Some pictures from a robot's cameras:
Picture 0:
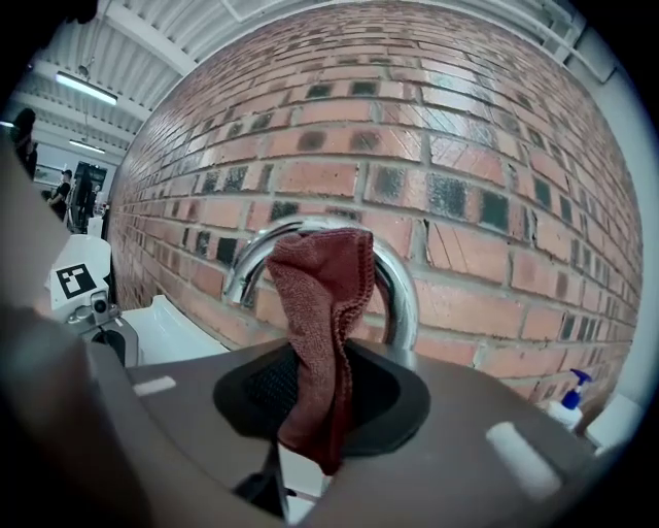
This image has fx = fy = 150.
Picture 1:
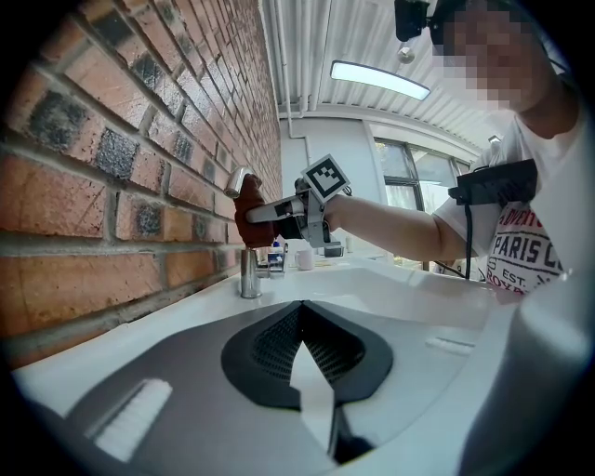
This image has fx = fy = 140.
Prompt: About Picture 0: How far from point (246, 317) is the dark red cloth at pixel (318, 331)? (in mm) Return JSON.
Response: {"value_mm": 185}

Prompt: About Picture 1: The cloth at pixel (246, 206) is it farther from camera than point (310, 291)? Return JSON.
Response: {"value": false}

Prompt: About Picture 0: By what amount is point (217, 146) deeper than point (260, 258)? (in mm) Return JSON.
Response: {"value_mm": 149}

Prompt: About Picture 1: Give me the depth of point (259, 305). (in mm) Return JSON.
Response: {"value_mm": 227}

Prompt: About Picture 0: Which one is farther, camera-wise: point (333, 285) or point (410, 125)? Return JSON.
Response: {"value": "point (410, 125)"}

